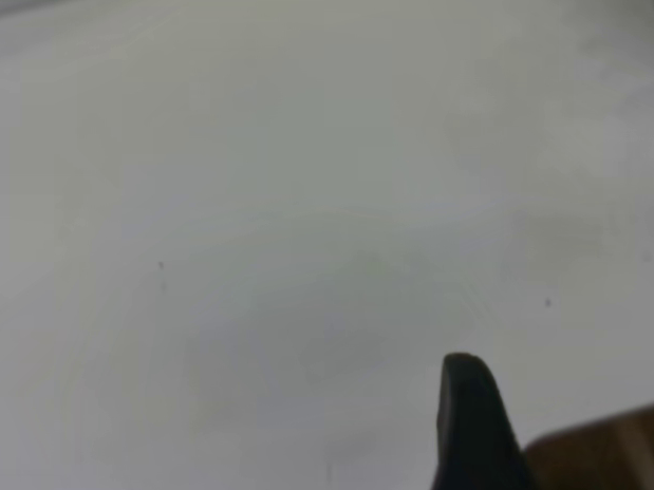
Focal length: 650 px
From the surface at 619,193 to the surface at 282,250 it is 264 mm.
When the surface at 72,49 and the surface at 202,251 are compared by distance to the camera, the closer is the surface at 202,251.
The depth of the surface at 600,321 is 455 mm.
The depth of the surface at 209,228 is 522 mm.
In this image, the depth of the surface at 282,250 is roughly 506 mm.
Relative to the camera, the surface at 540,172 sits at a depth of 520 mm.
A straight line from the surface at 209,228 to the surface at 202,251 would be 22 mm long.
